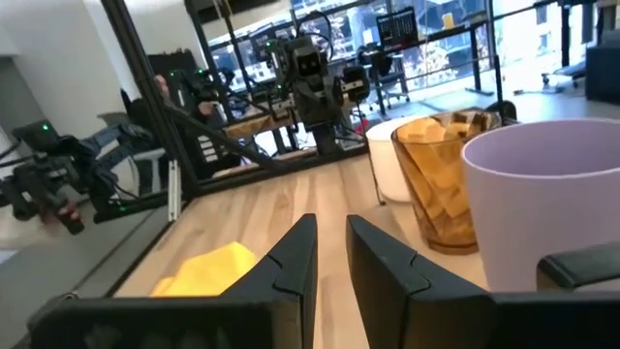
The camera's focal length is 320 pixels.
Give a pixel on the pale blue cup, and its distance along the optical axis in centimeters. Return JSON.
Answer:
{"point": null, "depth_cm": null}
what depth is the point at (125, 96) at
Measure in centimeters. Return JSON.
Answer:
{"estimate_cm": 381.6}
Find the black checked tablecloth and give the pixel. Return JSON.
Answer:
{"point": null}
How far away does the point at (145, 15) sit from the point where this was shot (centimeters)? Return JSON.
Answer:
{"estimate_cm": 422.6}
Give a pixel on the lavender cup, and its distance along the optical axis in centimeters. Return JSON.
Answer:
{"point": [552, 209], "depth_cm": 12.5}
